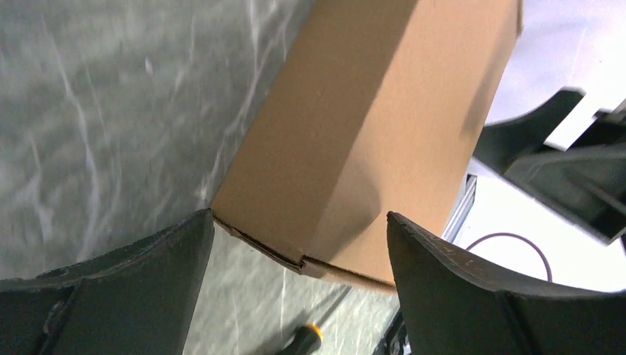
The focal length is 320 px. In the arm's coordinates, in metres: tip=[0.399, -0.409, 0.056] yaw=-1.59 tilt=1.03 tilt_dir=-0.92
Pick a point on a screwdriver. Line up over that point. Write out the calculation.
Screwdriver: pixel (303, 336)
Spot straight below the gripper: (299, 217)
Gap right in the picture ~ 0.038 m
Gap up in the picture ~ -0.120 m
Picture right, in the arm's axes = (cos(yaw), sin(yaw)) = (cos(-1.59), sin(-1.59)) = (-0.019, -1.000)
Picture up, in the arm's axes = (-sin(yaw), cos(yaw)) = (1.000, -0.019)
Move = gap right * picture right + gap up * picture up = 0.038 * (-0.019, -1.000) + (-0.120) * (1.000, -0.019) = (-0.121, -0.036) m
New position = tip + move = (0.399, -0.409) + (-0.121, -0.036) = (0.278, -0.445) m
Distance to move = sqrt((-0.121)**2 + (-0.036)**2) = 0.126 m
Lined up before moving (within 0.02 m)? 0.126 >= 0.02, so no
